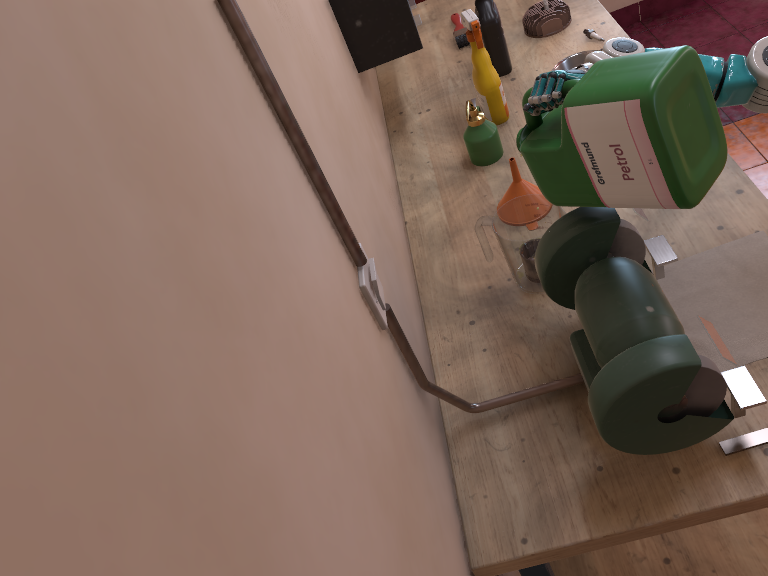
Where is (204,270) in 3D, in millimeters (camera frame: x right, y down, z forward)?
(-110, -11, 430)

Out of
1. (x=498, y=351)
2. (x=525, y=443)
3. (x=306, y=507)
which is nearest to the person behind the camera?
(x=306, y=507)

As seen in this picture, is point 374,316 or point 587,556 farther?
point 587,556

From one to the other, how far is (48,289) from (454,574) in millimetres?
728

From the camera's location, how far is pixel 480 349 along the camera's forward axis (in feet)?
4.033

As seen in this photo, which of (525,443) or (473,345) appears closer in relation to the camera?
(525,443)

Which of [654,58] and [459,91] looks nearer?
[654,58]

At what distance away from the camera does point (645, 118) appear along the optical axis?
2.684ft

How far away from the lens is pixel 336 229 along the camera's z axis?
0.846 metres

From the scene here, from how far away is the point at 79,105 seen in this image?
34.7 centimetres

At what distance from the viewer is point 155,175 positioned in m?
0.406

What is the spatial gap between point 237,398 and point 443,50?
1.809 metres

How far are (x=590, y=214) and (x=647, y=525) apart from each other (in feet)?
1.454

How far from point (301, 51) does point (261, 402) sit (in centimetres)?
69.1

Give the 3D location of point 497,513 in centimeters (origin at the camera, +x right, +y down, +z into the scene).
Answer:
(16.4, 32.6, 101.1)

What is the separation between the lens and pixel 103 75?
1.255 feet

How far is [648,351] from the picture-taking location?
0.852 m

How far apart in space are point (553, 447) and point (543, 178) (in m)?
0.401

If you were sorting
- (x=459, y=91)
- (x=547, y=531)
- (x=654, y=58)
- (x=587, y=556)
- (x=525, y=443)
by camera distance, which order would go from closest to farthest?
(x=654, y=58) → (x=547, y=531) → (x=525, y=443) → (x=587, y=556) → (x=459, y=91)

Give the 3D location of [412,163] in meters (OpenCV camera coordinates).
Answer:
(0.069, -0.302, 1.696)

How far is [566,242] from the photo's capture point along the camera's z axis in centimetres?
104.9

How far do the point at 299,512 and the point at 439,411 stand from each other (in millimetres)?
750

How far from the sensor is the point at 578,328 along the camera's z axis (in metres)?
1.188
